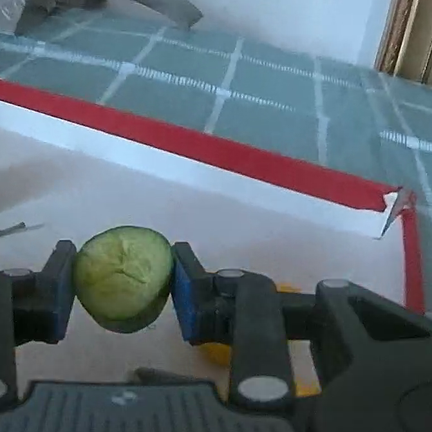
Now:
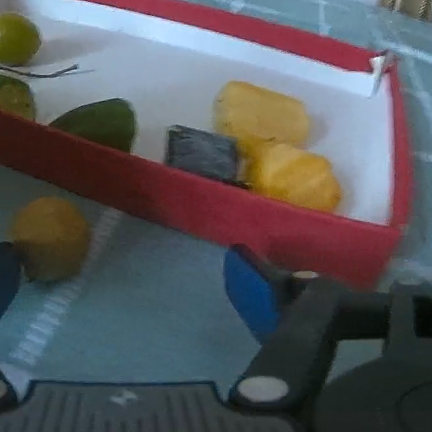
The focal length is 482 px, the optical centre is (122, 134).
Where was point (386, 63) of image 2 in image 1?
[400, 201]
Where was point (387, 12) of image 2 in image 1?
[387, 79]
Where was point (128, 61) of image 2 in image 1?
[89, 204]
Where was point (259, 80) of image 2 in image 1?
[249, 226]
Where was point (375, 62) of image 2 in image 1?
[388, 199]
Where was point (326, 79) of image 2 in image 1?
[328, 218]
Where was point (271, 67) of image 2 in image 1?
[263, 203]
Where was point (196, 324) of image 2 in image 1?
out of view
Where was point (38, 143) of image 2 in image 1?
out of view
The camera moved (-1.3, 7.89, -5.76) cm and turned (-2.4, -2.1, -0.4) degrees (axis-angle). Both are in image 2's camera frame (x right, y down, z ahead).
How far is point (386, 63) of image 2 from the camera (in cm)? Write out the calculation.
Same point in image 1: (400, 201)
Lens distortion: too large to triangulate
Depth by eye ≈ 29.7 cm
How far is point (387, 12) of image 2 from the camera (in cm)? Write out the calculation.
Same point in image 1: (387, 79)
Lens distortion: too large to triangulate
Depth by eye ≈ 55.0 cm
